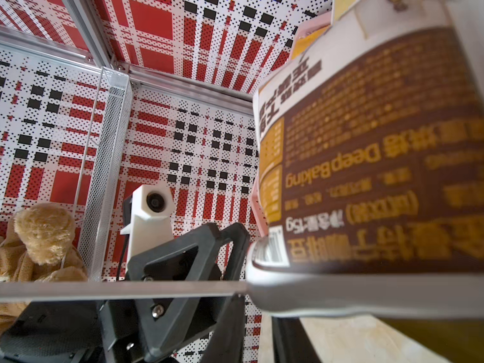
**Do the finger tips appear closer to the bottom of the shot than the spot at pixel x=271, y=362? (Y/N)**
N.

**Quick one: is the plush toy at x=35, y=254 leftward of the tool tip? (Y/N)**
Y

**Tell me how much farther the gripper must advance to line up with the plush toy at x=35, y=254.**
Around 201mm to go.

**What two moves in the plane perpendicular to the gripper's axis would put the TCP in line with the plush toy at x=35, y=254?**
It's 362mm to the left and 158mm down.

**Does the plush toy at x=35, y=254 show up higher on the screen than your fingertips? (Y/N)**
Y.

